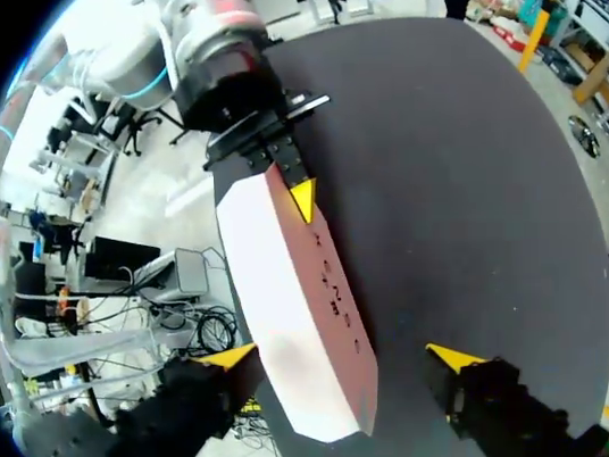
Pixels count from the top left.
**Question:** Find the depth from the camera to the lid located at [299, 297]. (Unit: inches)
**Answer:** The lid located at [299, 297] sits about 5.8 in away.

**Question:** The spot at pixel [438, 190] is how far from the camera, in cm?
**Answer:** It's roughly 29.7 cm from the lens.

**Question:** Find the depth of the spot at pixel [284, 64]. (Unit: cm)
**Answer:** About 45.8 cm from the camera.

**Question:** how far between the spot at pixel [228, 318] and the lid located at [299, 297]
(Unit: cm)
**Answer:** About 107.3 cm apart.

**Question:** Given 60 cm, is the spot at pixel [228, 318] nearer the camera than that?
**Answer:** nope

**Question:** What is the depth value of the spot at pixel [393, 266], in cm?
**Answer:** Depth: 29.4 cm.

